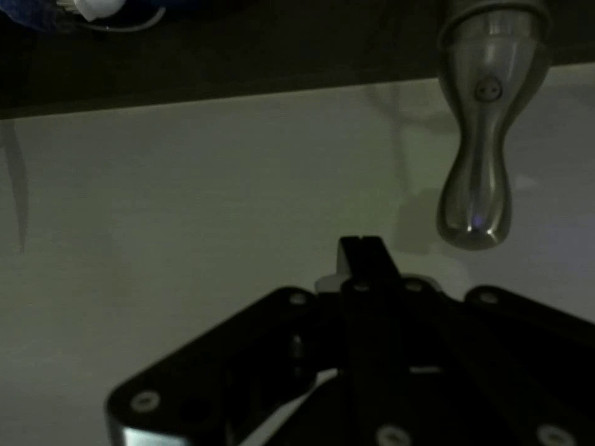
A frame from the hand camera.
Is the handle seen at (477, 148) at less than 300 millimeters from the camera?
yes
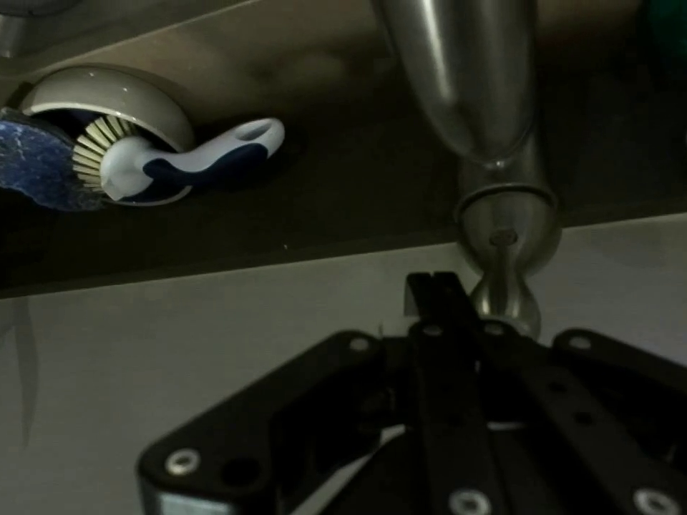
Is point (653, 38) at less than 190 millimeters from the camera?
no
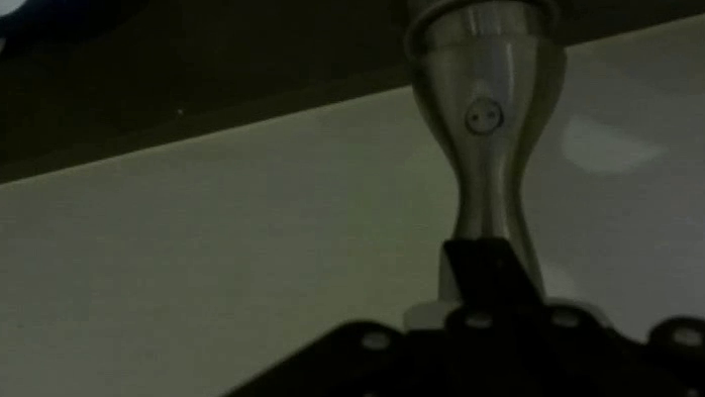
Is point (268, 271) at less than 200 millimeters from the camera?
no
